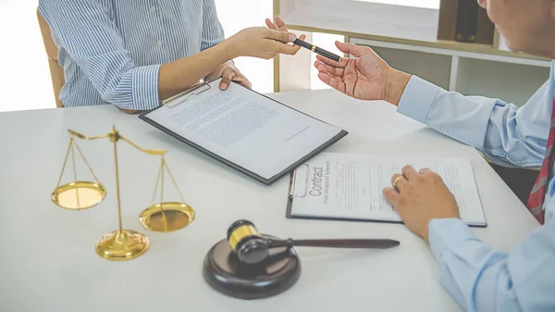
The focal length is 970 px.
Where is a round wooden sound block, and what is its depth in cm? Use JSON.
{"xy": [251, 274], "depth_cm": 116.4}
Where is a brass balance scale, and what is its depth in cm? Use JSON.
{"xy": [98, 193], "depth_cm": 125.3}
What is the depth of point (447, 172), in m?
1.41
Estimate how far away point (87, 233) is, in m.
1.27
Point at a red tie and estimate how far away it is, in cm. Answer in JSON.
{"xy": [543, 176], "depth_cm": 137.9}
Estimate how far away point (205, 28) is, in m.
1.94
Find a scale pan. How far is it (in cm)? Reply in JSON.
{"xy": [166, 217], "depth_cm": 123.8}
